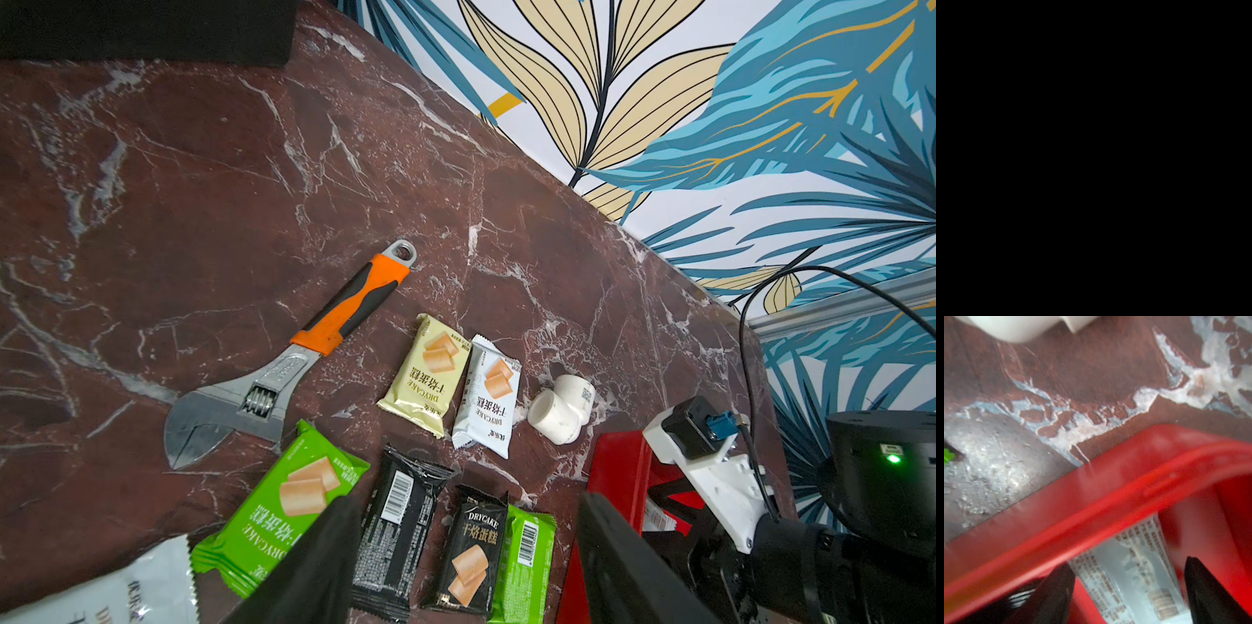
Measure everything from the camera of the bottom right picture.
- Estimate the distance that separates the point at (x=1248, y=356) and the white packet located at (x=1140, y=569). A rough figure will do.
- Around 0.11 meters
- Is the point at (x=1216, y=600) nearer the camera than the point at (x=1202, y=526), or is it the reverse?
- The point at (x=1216, y=600)
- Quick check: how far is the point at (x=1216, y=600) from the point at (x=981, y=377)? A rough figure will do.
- Around 0.13 meters
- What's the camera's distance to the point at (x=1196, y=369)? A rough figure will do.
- Around 0.07 meters
